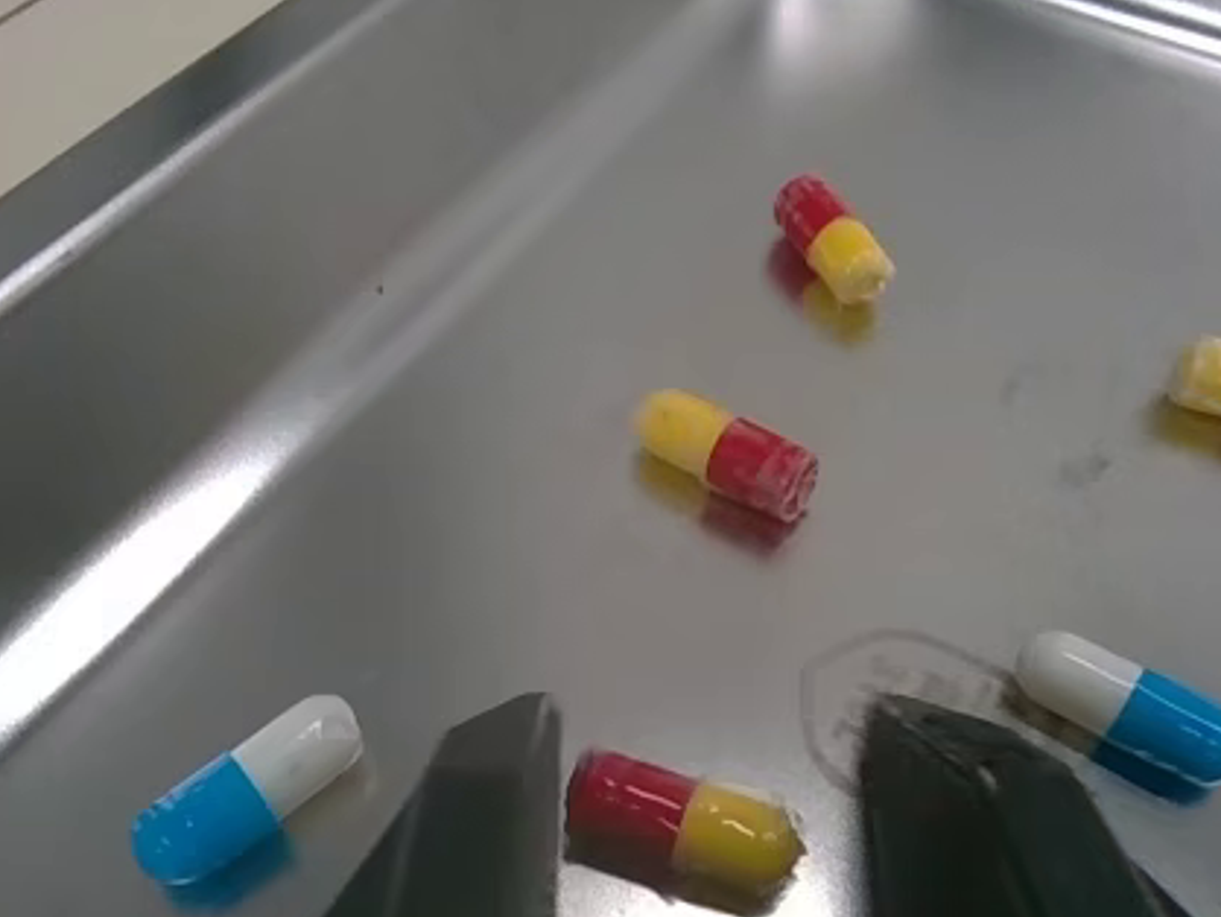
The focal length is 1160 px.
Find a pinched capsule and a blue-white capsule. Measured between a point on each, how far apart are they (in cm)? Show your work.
Pinched capsule: at (743, 459), depth ~ 11.8 cm
Blue-white capsule: at (1131, 708), depth ~ 10.2 cm
Difference in the image plane ~ 4.1 cm
Depth difference = 11.8 - 10.2 = 1.6 cm
Distance = sqrt(difference in the image plane**2 + depth difference**2) = sqrt(4.1**2 + 1.6**2) = 4.4 cm
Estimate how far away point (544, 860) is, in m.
0.077
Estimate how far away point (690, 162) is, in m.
0.154
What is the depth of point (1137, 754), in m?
0.105
